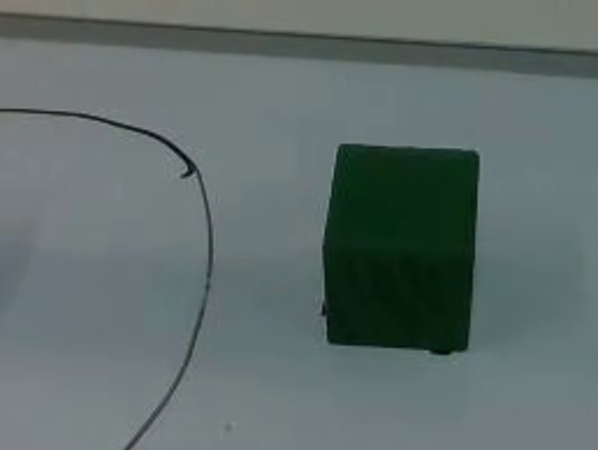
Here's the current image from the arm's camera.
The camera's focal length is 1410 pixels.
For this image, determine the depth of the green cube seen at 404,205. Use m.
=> roughly 0.458 meters
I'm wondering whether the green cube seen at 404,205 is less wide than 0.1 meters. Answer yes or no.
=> yes
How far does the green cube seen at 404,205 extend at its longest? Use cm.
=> roughly 6.7 centimeters
